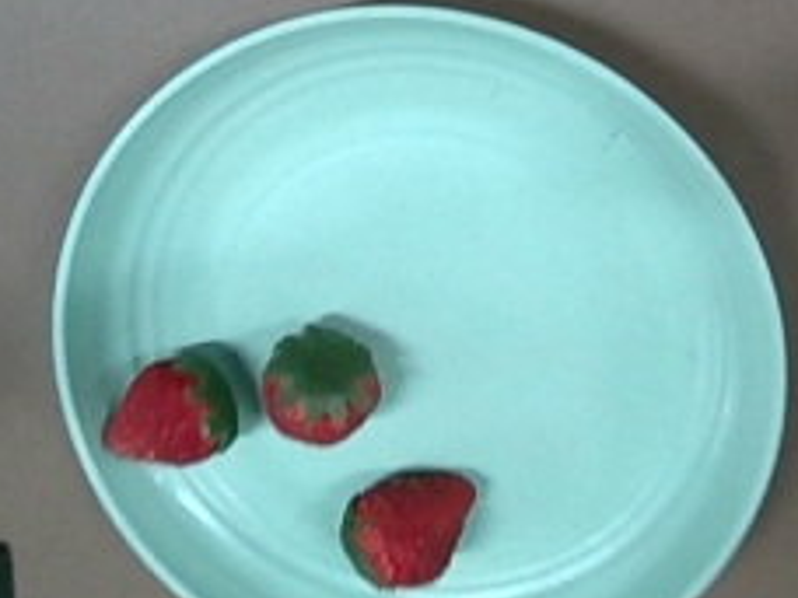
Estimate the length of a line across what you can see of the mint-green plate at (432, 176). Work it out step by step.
Real span ≈ 19.7 cm
Edges: (57, 353), (782, 353)
Span in pixels = 782 − 57 = 725 px
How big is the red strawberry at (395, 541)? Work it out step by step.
Real span ≈ 3.4 cm
Edges: (377, 586), (425, 469)
Span in pixels = √((425 − 377)² + (586 − 469)²) = 126 px
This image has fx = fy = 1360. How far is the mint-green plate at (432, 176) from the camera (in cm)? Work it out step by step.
Distance from the camera = focal length × real span ÷ span in pixels = 1360 × 19.7 ÷ 725 = 37.0 cm
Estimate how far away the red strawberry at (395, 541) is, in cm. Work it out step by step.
Distance from the camera = focal length × real span ÷ span in pixels = 1360 × 3.4 ÷ 126 = 36.7 cm
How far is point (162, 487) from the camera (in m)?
0.393
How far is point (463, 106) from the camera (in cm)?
36.5
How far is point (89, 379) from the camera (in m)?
0.382
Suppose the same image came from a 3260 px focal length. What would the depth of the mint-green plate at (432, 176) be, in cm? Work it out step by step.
Distance from the camera = focal length × real span ÷ span in pixels = 3260 × 19.7 ÷ 725 = 88.6 cm
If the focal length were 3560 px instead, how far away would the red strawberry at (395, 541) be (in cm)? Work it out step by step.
Distance from the camera = focal length × real span ÷ span in pixels = 3560 × 3.4 ÷ 126 = 96.1 cm
